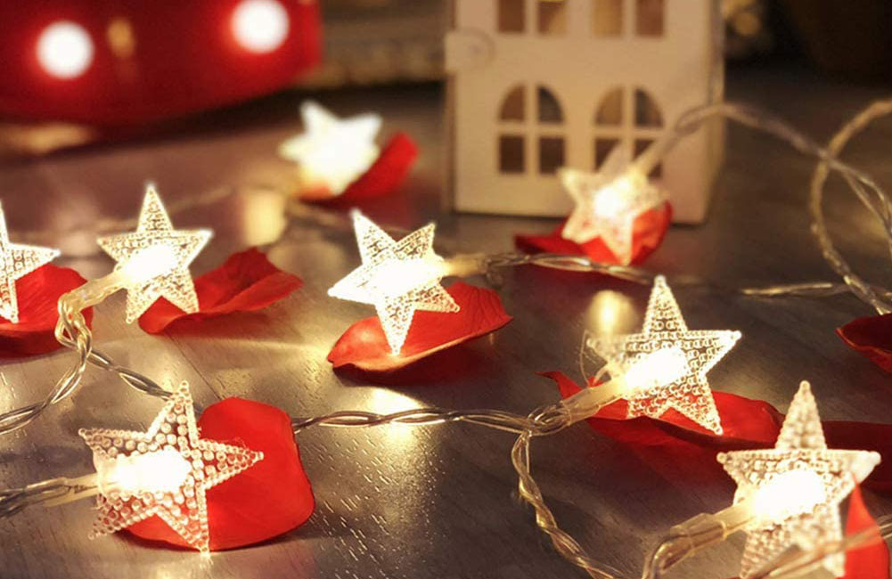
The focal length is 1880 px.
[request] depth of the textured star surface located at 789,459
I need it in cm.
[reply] I'd say 41 cm.
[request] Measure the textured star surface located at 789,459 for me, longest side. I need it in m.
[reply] It's 0.04 m long.
